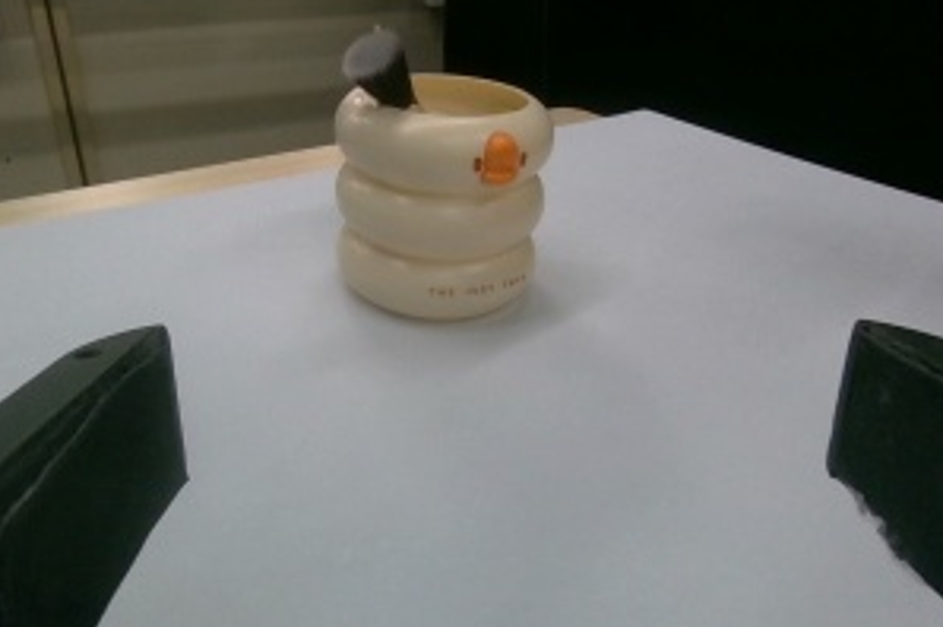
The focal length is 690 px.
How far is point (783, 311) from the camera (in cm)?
36.3
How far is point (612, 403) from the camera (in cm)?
28.8
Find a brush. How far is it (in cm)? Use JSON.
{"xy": [374, 58], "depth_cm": 28.4}
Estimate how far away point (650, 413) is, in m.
0.284
